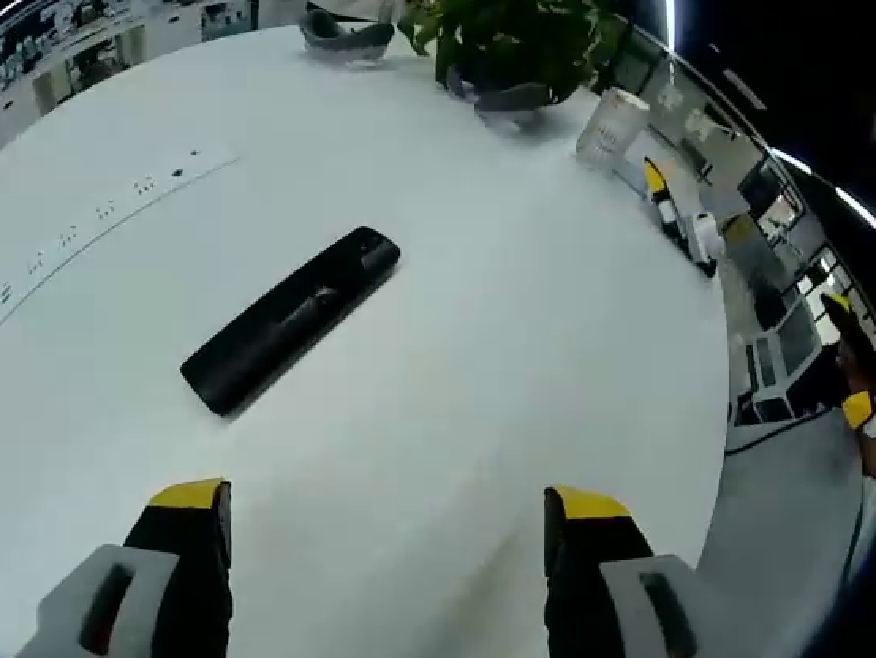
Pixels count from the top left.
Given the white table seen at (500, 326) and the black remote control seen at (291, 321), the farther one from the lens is the white table.
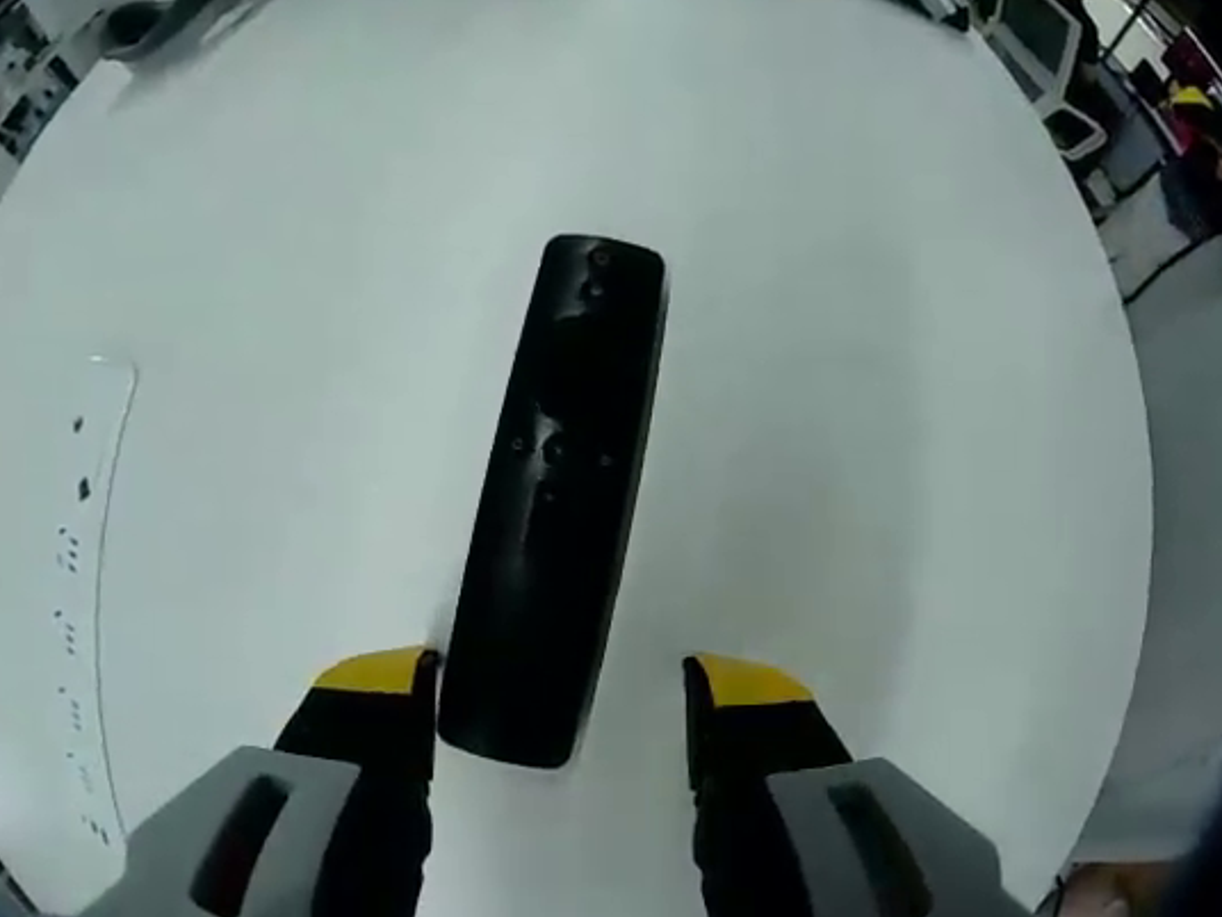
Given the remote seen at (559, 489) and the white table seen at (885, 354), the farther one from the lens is the white table.
